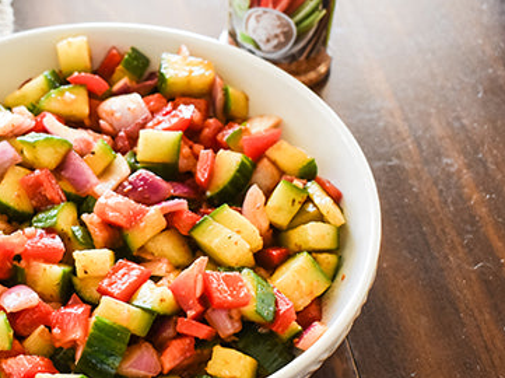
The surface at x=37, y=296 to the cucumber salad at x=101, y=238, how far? ~4.1 cm
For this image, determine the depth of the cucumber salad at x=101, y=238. ~58.7 cm
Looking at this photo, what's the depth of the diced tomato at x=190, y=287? ~55.8 cm
